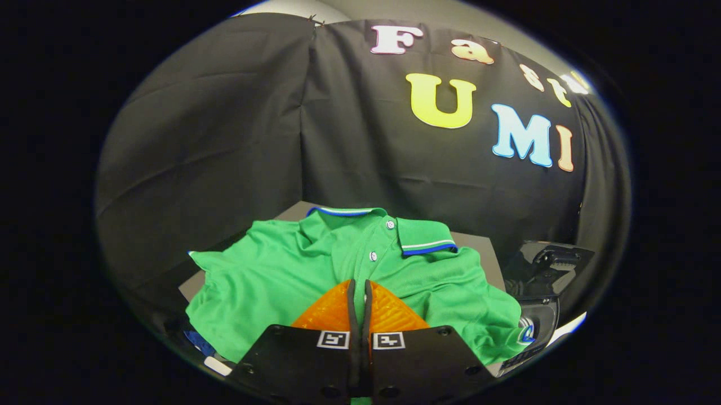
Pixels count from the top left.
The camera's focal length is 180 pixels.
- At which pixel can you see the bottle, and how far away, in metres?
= Not in frame
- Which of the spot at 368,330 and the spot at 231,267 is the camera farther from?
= spot at 231,267
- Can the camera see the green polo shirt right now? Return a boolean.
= True
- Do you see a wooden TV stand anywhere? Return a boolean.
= False
